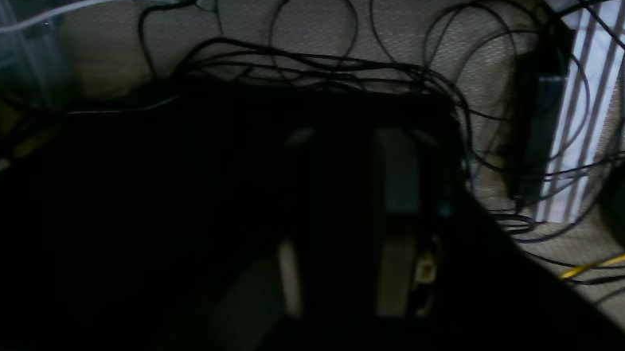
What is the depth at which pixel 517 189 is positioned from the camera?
62.5 centimetres

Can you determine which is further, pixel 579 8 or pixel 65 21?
pixel 65 21

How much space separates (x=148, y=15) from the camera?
674mm

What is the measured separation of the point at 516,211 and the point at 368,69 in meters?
0.327

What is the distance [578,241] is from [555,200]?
0.363 ft

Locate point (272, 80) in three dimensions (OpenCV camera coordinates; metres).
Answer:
(-0.058, -0.145, 0.677)

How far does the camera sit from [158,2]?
0.656 m

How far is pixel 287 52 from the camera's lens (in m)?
0.651

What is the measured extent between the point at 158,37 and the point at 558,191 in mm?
653

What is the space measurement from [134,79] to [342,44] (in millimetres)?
352

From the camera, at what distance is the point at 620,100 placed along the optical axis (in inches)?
21.83

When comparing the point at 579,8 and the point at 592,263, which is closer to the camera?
the point at 579,8

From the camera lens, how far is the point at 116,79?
74.7cm

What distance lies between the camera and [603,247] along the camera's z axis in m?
0.683

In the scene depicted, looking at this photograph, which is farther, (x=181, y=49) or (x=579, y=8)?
(x=181, y=49)

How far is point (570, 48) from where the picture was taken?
50.7 centimetres

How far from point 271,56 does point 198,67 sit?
120mm

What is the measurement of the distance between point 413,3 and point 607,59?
0.255 m

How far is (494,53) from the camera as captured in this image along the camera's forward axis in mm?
575

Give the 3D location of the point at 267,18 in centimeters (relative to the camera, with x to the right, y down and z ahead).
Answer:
(-6.1, -22.4, 63.4)

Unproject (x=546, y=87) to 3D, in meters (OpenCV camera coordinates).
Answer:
(0.300, -0.113, 0.528)
